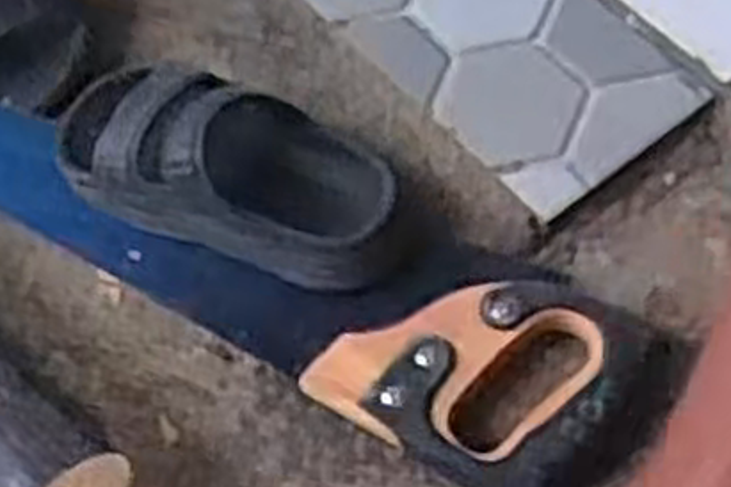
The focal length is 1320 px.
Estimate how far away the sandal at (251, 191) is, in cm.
67.5
